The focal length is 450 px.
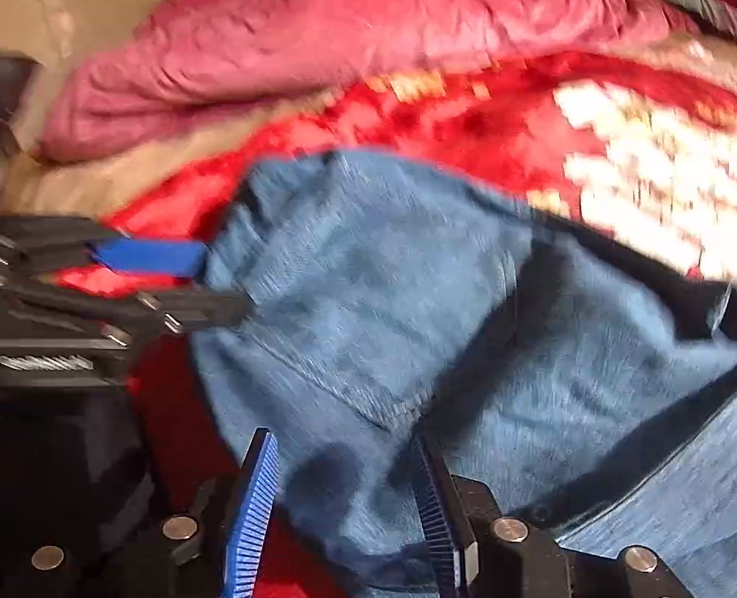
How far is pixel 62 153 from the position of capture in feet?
1.581

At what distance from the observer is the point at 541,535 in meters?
0.072

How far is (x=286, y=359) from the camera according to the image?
0.173m

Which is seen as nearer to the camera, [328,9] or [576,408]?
[576,408]

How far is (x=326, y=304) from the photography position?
18.9 cm

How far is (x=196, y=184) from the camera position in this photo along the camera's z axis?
13.33 inches

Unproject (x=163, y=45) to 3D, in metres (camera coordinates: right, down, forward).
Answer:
(-0.234, -0.305, 0.429)

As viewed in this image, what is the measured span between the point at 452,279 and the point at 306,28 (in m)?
0.389

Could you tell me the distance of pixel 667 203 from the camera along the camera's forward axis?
0.232 meters

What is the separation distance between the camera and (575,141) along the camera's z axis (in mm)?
295

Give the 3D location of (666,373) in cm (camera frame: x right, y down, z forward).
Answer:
(10.7, 2.4, 13.4)

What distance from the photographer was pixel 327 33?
437mm

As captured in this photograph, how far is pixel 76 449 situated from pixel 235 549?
0.171 metres

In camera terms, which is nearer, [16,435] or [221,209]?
[16,435]

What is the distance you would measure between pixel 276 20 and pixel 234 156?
0.641 ft

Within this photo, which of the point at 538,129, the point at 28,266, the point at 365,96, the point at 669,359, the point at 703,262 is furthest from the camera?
the point at 365,96

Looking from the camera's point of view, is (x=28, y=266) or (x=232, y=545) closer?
(x=232, y=545)

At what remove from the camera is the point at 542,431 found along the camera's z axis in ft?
0.443

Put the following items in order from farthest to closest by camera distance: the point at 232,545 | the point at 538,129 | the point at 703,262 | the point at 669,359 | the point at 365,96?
the point at 365,96 > the point at 538,129 > the point at 703,262 > the point at 669,359 > the point at 232,545

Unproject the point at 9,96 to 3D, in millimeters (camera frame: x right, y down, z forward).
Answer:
(-116, -71, 101)

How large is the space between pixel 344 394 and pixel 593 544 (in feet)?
0.336

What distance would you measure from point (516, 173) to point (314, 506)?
0.754 feet

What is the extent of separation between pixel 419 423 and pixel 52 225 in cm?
19.0
